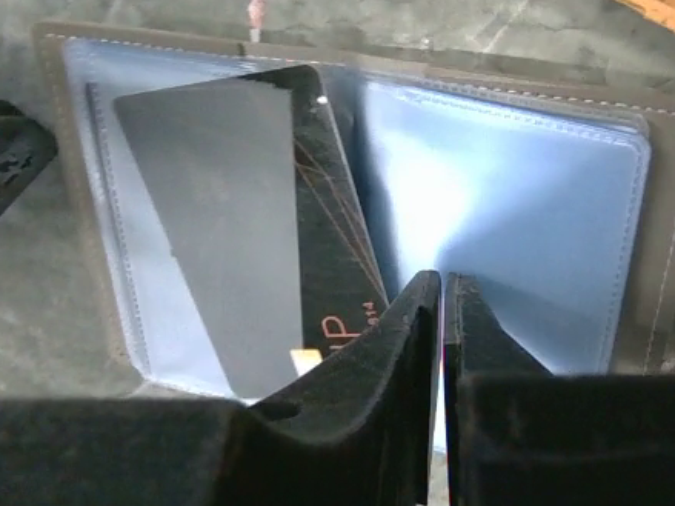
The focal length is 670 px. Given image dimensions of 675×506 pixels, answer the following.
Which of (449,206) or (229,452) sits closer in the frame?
(229,452)

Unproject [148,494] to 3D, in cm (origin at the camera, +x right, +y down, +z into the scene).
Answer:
(-0.9, 1.1, 3.4)

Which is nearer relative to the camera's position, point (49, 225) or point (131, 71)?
point (131, 71)

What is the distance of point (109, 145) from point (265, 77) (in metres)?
0.06

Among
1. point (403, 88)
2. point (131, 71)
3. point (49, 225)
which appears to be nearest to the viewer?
point (403, 88)

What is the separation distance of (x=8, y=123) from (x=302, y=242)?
8.3 cm

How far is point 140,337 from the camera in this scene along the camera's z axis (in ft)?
0.69

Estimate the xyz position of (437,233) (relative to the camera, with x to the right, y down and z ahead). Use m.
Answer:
(0.023, -0.005, 0.153)

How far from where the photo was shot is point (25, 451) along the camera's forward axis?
0.04 metres

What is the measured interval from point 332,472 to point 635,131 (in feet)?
0.34

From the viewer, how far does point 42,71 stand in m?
0.19

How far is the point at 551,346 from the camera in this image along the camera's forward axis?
6.08 inches

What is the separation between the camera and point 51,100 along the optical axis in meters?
0.19

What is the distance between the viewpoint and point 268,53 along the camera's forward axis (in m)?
0.16

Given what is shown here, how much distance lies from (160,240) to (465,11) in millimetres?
102

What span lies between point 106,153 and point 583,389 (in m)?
0.17

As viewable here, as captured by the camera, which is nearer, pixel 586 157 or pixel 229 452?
pixel 229 452

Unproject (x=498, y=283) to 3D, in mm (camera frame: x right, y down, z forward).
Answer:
(38, 7, 152)

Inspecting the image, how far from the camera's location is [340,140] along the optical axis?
0.15 metres

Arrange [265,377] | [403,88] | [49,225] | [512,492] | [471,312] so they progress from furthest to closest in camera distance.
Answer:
1. [49,225]
2. [265,377]
3. [403,88]
4. [471,312]
5. [512,492]

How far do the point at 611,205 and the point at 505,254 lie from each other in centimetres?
2.7

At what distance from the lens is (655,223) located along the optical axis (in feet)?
0.43

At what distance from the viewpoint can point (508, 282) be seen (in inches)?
5.95
